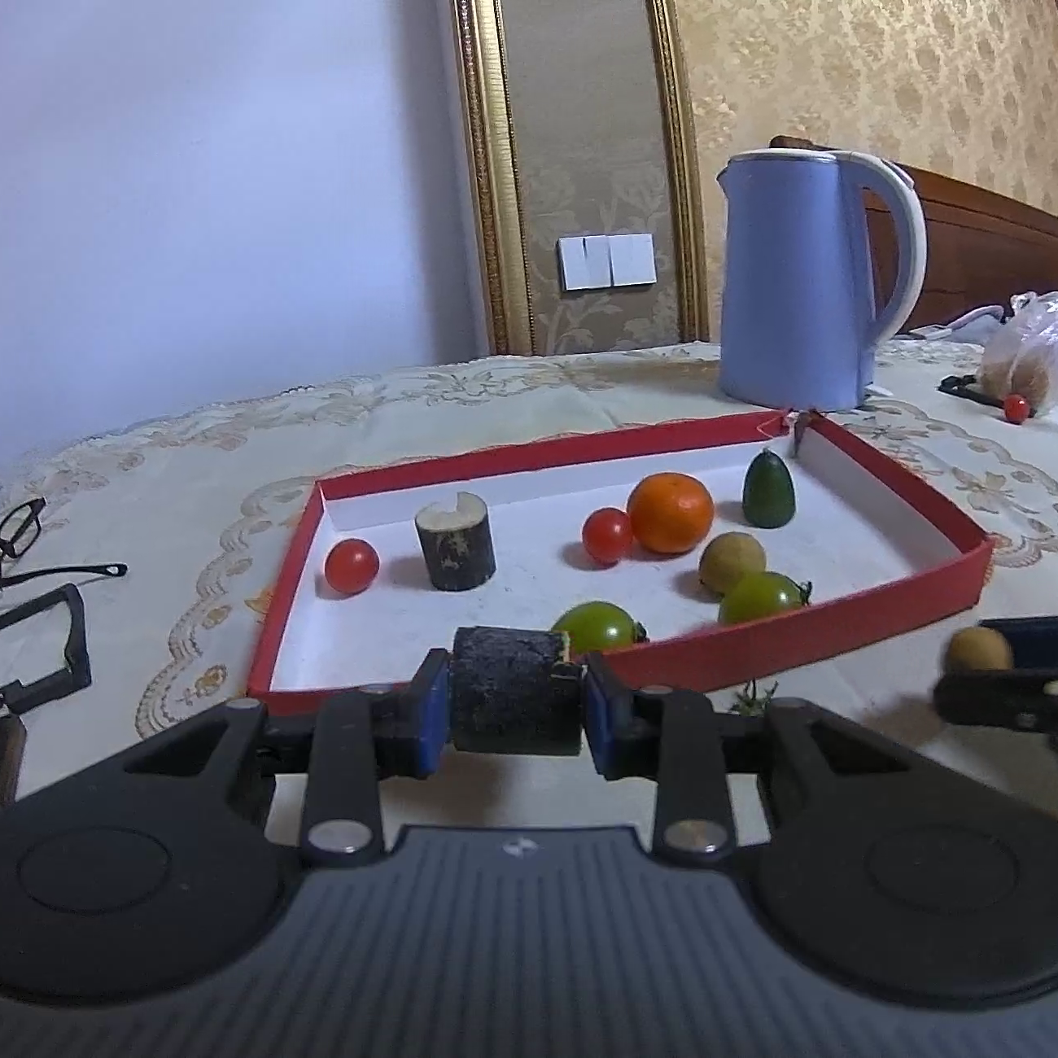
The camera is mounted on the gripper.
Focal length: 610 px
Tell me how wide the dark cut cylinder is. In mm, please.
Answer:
approx. 33 millimetres
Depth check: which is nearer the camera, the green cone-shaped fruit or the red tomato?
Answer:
the green cone-shaped fruit
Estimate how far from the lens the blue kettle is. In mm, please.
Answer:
approx. 436 millimetres
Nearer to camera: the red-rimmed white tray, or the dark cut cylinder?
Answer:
the red-rimmed white tray
